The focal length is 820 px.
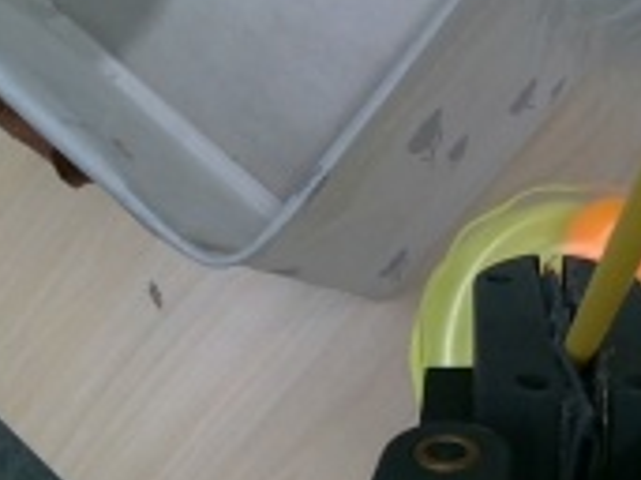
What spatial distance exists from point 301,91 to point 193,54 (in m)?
0.067

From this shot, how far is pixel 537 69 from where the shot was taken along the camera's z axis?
332 mm

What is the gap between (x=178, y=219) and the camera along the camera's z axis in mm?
270

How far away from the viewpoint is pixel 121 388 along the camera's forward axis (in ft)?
1.535

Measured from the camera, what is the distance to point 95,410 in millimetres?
471

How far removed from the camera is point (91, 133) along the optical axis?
287 millimetres

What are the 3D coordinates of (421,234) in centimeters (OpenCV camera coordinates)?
(4.8, -0.2, 37.8)

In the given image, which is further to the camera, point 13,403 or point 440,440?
point 13,403

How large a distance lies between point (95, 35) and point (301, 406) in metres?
0.238

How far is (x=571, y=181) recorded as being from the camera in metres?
0.401

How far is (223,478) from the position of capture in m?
0.442

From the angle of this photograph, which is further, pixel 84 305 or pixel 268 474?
pixel 84 305

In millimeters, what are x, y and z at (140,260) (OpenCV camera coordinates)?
(-95, 12, 474)

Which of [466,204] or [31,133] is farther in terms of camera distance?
[466,204]

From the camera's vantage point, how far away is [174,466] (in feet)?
1.484

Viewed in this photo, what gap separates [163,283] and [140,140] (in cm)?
12.2
